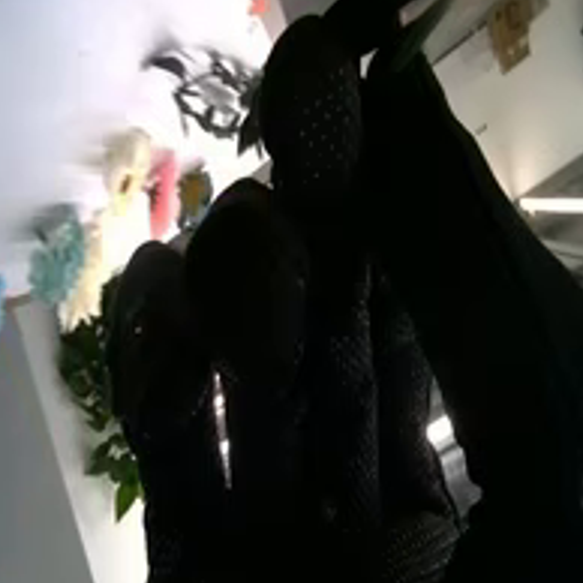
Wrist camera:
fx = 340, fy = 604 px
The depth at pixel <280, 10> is 22 cm.
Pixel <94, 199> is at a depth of 27 cm.
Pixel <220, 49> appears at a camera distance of 22 cm.
